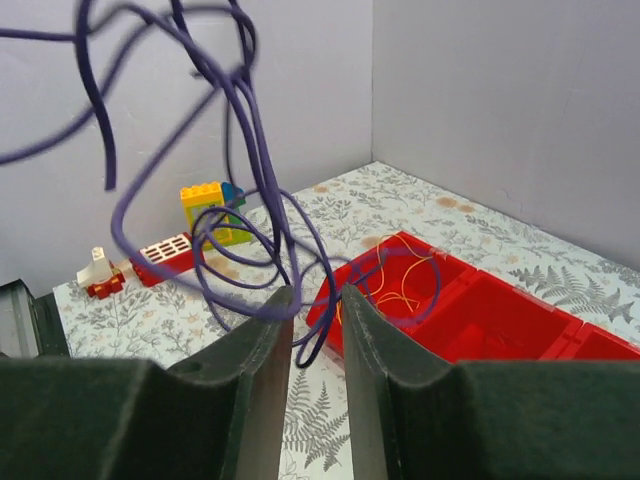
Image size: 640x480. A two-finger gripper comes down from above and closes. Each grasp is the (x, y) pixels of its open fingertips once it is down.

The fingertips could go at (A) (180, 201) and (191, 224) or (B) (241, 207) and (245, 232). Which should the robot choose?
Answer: A

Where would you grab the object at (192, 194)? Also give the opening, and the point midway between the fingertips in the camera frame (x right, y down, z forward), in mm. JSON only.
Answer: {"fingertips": [[181, 214], [228, 205]], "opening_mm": 75, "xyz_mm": [-183, -55, 625]}

